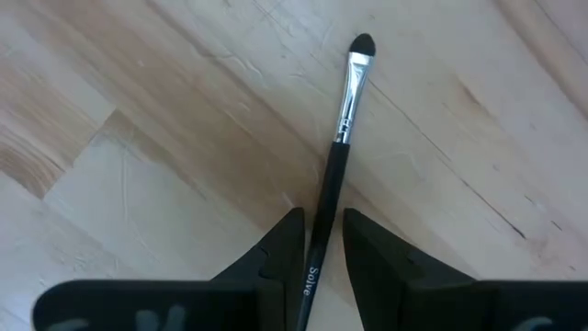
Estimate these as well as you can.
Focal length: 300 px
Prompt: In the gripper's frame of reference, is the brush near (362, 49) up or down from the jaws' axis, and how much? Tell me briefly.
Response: You'd move 58 mm up.

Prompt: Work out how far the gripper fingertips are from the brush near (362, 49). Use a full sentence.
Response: The brush near (362, 49) is located 61 mm from the end effector's fingertips.

